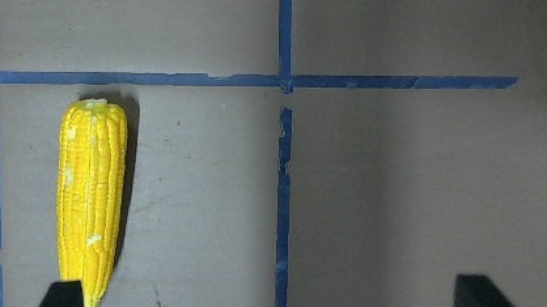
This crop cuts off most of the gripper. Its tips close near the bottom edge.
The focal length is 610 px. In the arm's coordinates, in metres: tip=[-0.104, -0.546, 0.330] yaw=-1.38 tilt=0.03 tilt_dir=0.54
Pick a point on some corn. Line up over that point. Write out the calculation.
Corn: at (92, 132)
Spot straight below the gripper: (240, 113)
Offset right in the picture ≈ -0.110 m
Offset up in the picture ≈ -0.006 m
Picture right, in the arm's axes = (cos(yaw), sin(yaw)) = (cos(-1.38), sin(-1.38)) = (0.190, -0.982)
Picture up, in the arm's axes = (-sin(yaw), cos(yaw)) = (0.982, 0.190)
Move = offset right × picture right + offset up × picture up = -0.110 × (0.190, -0.982) + (-0.006) × (0.982, 0.190) = (-0.027, 0.107) m
New position = tip + move = (-0.104, -0.546) + (-0.027, 0.107) = (-0.131, -0.439) m
Length of the move = √((-0.027)² + 0.107²) = 0.110 m
Lined up to begin with (within 0.02 m)? 0.110 ≥ 0.02, so no
